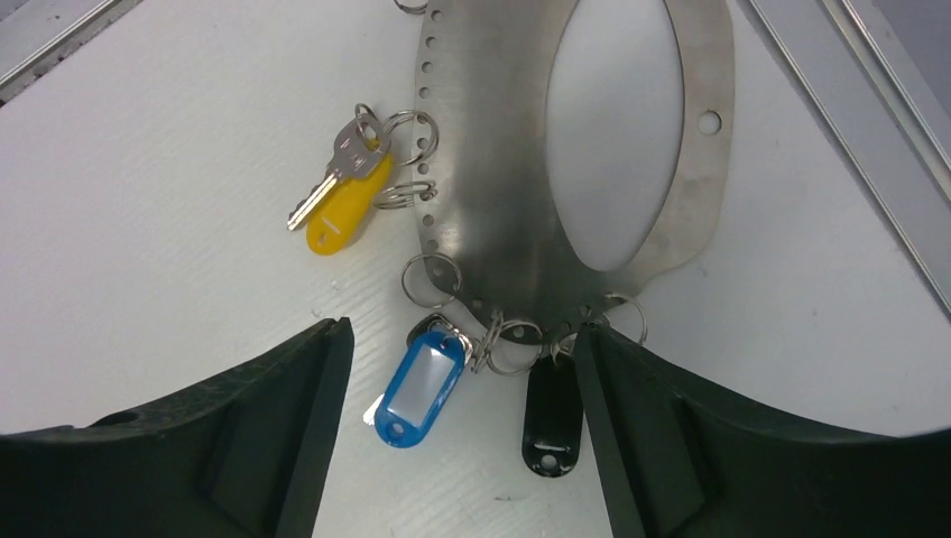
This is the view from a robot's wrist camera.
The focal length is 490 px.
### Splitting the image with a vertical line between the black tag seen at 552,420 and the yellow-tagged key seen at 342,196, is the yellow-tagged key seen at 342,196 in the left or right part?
Left

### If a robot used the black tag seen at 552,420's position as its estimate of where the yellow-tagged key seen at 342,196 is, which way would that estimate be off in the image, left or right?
Right

